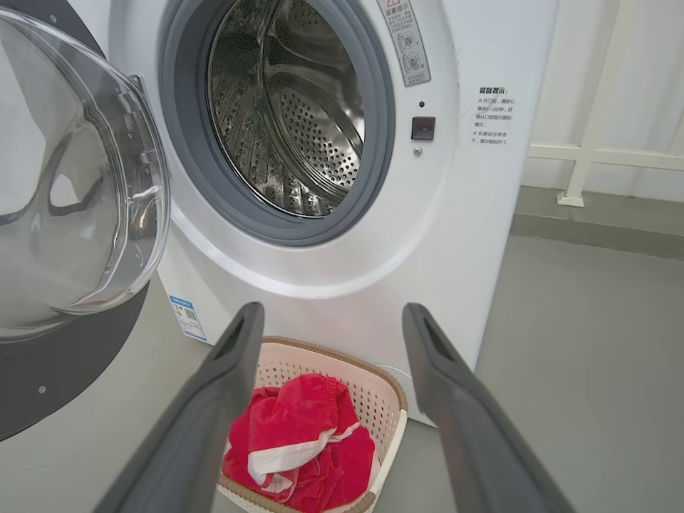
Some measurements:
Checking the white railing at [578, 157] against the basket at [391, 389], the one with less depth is the basket.
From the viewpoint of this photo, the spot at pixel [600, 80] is 1006 millimetres away.
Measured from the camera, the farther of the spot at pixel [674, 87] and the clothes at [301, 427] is the spot at pixel [674, 87].
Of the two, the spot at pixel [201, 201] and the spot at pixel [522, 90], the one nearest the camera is the spot at pixel [522, 90].
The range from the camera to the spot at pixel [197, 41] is 467 millimetres.
